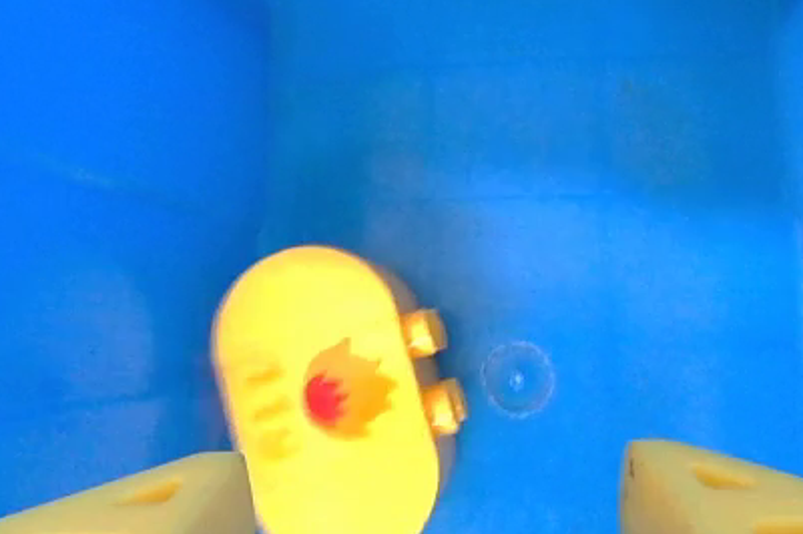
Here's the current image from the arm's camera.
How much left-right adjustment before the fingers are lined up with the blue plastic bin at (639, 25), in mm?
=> right by 51
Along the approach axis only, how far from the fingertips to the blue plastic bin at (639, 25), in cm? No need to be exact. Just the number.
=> 12
